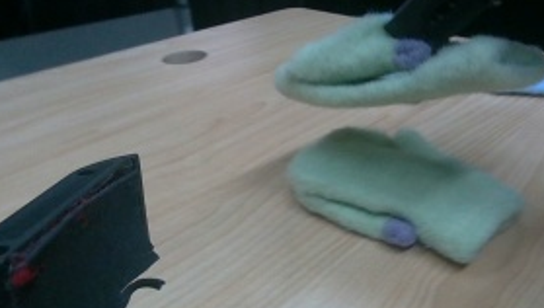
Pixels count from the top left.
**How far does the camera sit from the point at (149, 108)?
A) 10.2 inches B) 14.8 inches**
B) 14.8 inches

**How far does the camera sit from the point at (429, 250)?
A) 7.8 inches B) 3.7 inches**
A) 7.8 inches

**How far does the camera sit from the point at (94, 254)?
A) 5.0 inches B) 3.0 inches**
B) 3.0 inches

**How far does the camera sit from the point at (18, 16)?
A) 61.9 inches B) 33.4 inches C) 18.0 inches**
A) 61.9 inches

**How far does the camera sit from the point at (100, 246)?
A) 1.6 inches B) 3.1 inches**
B) 3.1 inches

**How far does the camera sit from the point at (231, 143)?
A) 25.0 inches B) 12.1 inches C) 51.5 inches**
B) 12.1 inches

